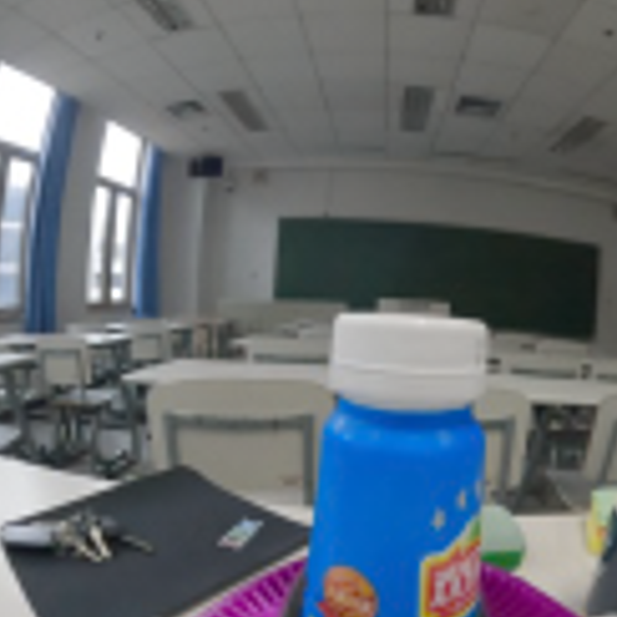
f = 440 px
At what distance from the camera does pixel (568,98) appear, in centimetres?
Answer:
336.5 cm
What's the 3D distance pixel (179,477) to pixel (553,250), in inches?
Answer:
254.3 in
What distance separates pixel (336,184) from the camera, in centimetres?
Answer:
613.7 cm
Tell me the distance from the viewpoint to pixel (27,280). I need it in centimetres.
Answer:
312.6 cm
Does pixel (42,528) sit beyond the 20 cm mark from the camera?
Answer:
Yes
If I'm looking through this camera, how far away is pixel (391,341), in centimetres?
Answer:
9.0 cm
